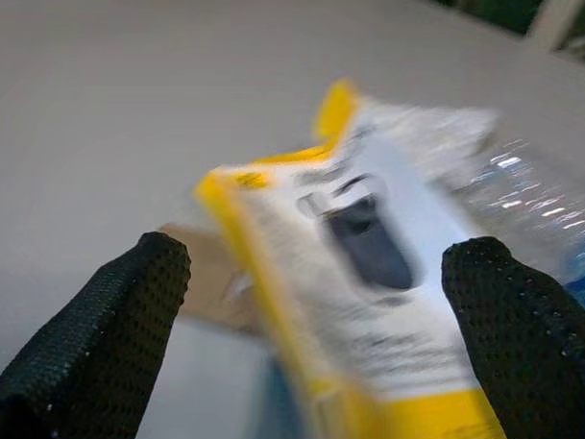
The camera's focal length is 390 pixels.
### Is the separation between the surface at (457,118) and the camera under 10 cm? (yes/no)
No.

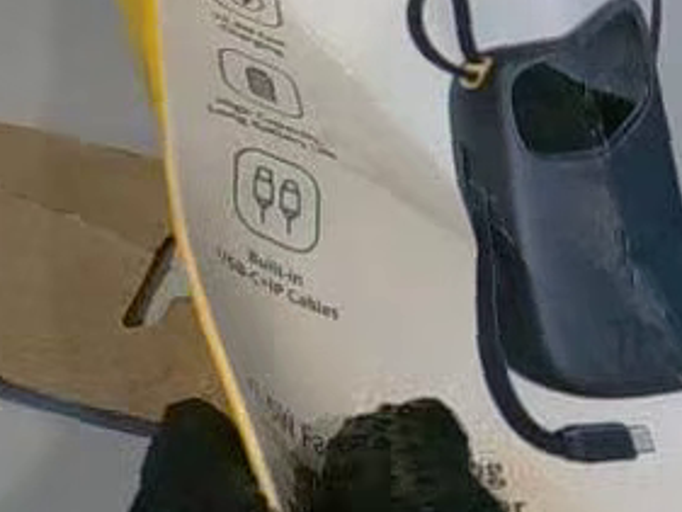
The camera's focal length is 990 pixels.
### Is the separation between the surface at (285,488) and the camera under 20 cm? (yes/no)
Yes.

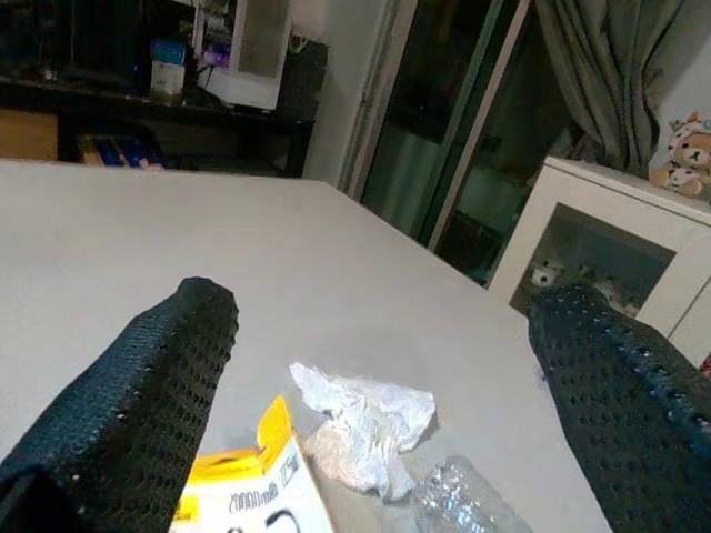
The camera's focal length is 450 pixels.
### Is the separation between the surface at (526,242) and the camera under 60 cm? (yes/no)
No.

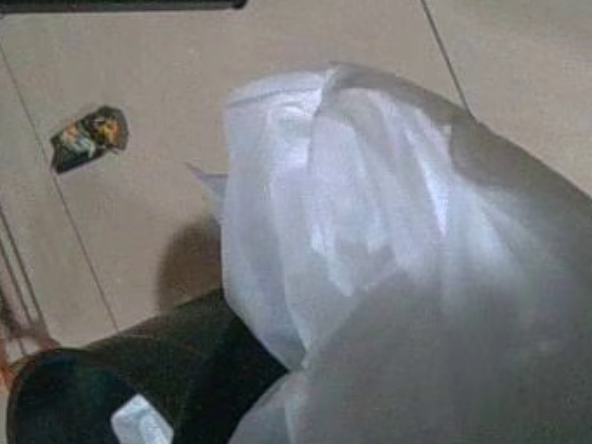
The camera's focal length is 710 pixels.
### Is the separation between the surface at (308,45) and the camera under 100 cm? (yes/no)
Yes.

